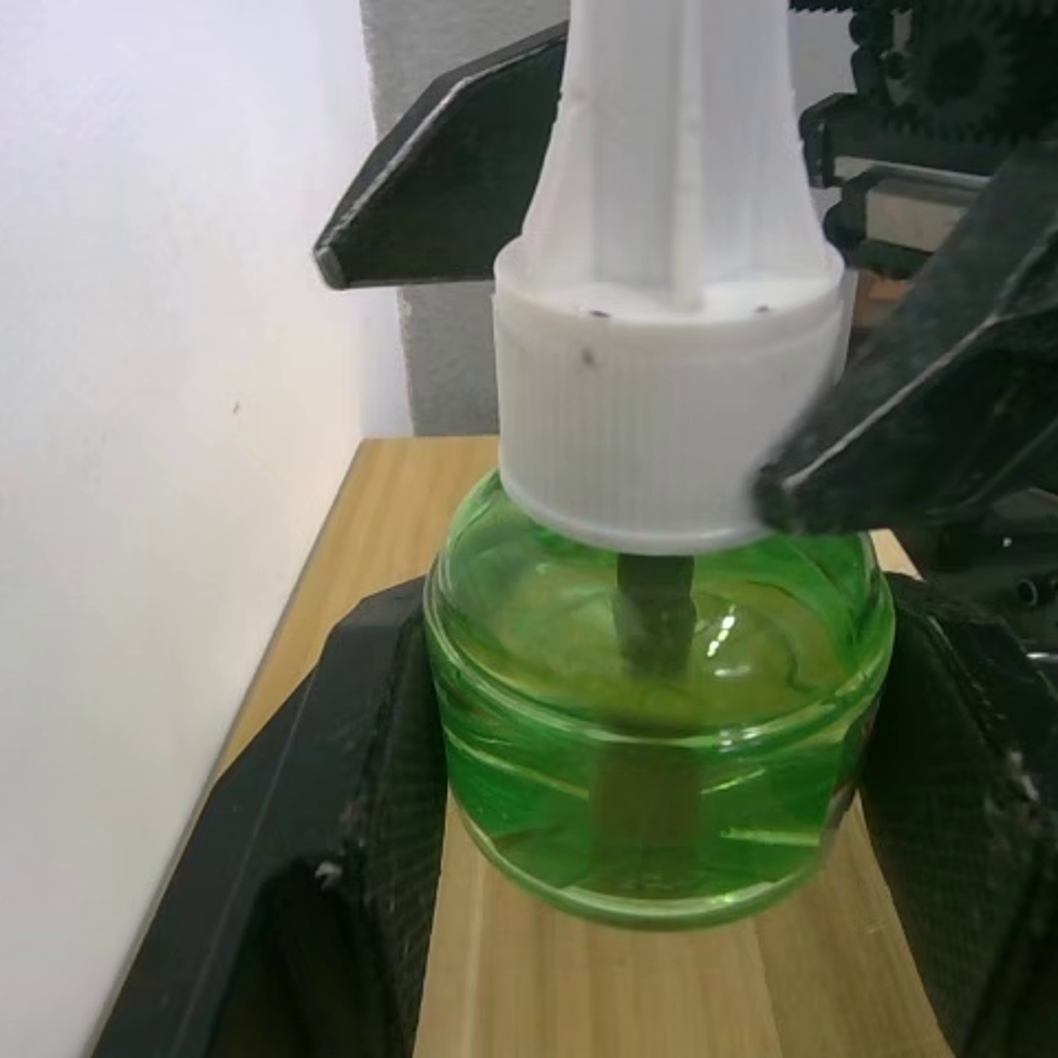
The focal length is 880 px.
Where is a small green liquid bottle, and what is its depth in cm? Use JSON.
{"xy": [655, 717], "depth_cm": 6.6}
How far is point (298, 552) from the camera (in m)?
0.451
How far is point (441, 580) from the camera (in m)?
0.076
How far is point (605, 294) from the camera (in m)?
0.057
